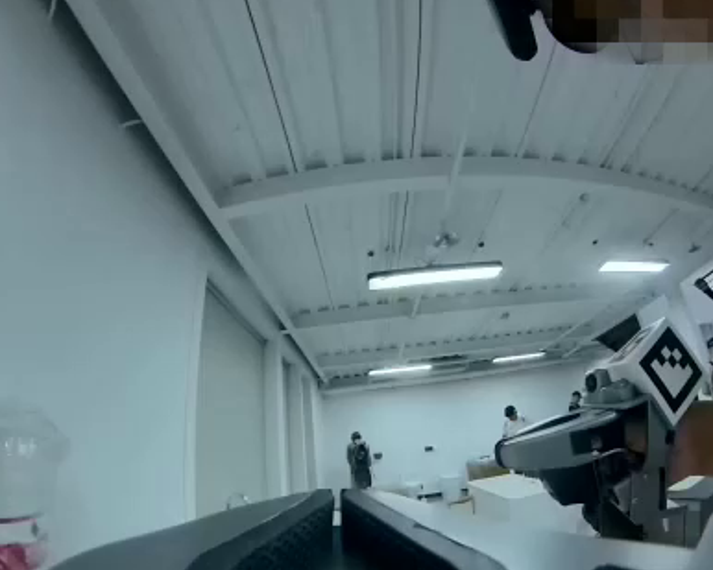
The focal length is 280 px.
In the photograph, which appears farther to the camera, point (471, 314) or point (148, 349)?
point (471, 314)

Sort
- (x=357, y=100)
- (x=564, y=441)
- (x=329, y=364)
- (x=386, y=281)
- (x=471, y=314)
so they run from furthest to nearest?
(x=329, y=364) > (x=471, y=314) > (x=386, y=281) > (x=357, y=100) > (x=564, y=441)

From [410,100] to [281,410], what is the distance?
3543 millimetres

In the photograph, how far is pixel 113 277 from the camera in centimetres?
99.3

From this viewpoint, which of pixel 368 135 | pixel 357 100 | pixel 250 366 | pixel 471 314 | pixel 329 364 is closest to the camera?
pixel 357 100

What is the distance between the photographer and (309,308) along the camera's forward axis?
3991mm

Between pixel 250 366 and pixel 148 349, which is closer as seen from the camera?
pixel 148 349

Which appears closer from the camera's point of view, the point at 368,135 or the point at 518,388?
the point at 368,135

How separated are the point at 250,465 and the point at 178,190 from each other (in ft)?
8.72

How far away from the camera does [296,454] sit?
3.71 metres

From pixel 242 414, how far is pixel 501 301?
12.462 ft

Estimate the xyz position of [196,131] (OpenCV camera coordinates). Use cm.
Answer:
(-95.3, -99.9, 151.5)

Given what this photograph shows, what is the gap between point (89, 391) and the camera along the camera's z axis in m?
0.71

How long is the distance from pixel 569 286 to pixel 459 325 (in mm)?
1949

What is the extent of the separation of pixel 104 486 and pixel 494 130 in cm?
295.2

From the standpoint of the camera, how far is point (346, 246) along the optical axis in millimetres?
2880

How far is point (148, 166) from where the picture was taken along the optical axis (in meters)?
1.40

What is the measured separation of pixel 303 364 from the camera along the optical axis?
15.862 feet

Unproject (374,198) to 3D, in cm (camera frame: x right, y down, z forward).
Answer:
(15.2, -74.3, 238.6)

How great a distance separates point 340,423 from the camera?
16.865 ft

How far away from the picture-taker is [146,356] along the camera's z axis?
1102mm

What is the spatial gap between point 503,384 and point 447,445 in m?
1.76

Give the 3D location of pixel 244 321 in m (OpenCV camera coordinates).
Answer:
(-1.381, 0.426, 3.232)
